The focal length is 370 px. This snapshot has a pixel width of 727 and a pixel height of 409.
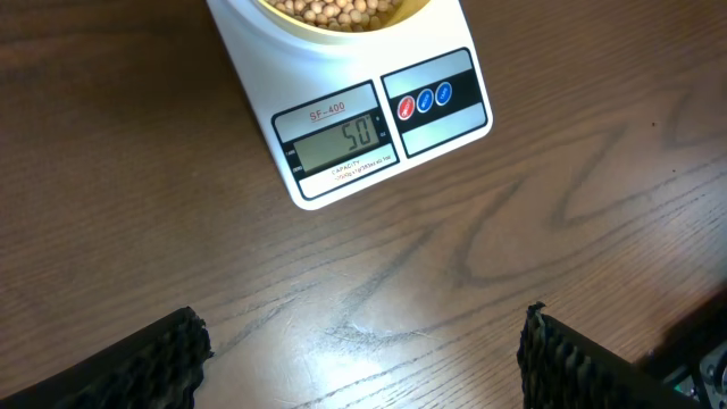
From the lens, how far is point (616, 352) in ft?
1.04

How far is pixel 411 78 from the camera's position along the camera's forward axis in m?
0.24

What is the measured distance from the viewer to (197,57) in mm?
221

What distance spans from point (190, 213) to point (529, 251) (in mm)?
247

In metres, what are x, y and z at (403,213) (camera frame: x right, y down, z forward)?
(0.026, 0.006, 0.260)

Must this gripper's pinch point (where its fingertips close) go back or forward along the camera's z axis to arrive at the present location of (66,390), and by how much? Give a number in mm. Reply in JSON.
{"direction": "back", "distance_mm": 36}

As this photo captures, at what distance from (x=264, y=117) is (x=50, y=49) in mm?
121

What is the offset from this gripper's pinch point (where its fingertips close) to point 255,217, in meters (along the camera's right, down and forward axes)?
(-0.070, -0.025, 0.138)

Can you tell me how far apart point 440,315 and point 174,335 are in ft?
0.70

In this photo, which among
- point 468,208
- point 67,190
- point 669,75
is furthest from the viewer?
point 669,75

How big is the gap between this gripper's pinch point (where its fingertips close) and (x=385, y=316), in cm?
17.0

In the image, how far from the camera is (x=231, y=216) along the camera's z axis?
0.23 meters

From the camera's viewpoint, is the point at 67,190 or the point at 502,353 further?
the point at 502,353

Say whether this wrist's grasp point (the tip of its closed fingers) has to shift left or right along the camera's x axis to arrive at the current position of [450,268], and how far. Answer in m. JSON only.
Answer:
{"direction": "right", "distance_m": 0.062}

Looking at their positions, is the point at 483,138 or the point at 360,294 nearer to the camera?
the point at 360,294

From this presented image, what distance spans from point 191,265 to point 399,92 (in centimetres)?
16.8

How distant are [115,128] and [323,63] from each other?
0.13 m

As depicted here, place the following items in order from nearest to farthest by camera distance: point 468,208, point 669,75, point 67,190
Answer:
point 67,190, point 468,208, point 669,75

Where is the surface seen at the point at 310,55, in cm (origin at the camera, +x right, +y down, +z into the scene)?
(-3.3, -8.7, 21.5)

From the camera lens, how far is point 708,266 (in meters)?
0.34

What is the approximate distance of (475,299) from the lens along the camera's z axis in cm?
27.8

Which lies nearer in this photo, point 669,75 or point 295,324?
point 295,324

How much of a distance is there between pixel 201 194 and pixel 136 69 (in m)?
0.08

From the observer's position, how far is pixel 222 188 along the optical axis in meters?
0.23

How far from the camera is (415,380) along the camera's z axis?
0.27 meters

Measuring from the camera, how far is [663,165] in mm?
327

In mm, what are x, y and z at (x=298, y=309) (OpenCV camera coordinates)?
(-45, 69, 242)
